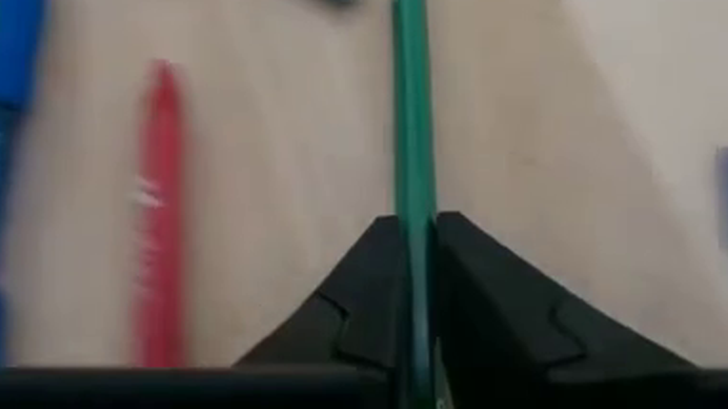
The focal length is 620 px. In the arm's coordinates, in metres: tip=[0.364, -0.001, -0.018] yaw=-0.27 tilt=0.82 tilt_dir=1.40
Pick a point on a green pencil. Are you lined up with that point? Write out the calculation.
Green pencil: pixel (408, 75)
Going straight down, the gripper lands at: (415, 238)
Offset right in the image ~ 0.000 m
Offset up in the image ~ 0.027 m
Image right, in the arm's axes = (cos(yaw), sin(yaw)) = (cos(-0.27), sin(-0.27)) = (0.964, -0.267)
Image up, in the arm's axes = (-sin(yaw), cos(yaw)) = (0.267, 0.964)
Move = offset right * image right + offset up * image up = 0.000 * (0.964, -0.267) + 0.027 * (0.267, 0.964) = (0.007, 0.026) m
Goal = tip + move = (0.364, -0.001) + (0.007, 0.026) = (0.371, 0.025) m
Distance to move = sqrt(0.007**2 + 0.026**2) = 0.027 m
Lined up (within 0.02 m)? 0.027 >= 0.02, so no
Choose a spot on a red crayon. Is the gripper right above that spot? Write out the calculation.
Red crayon: pixel (157, 208)
Going straight down, the gripper lands at: (415, 238)
Offset right in the image ~ -0.042 m
Offset up in the image ~ 0.003 m
Image right, in the arm's axes = (cos(yaw), sin(yaw)) = (cos(-0.27), sin(-0.27)) = (0.964, -0.267)
Image up, in the arm's axes = (-sin(yaw), cos(yaw)) = (0.267, 0.964)
Move = offset right * image right + offset up * image up = -0.042 * (0.964, -0.267) + 0.003 * (0.267, 0.964) = (-0.040, 0.014) m
Goal = tip + move = (0.364, -0.001) + (-0.040, 0.014) = (0.324, 0.013) m
Distance to move = sqrt((-0.040)**2 + 0.014**2) = 0.042 m
Lined up (within 0.02 m)? 0.042 >= 0.02, so no
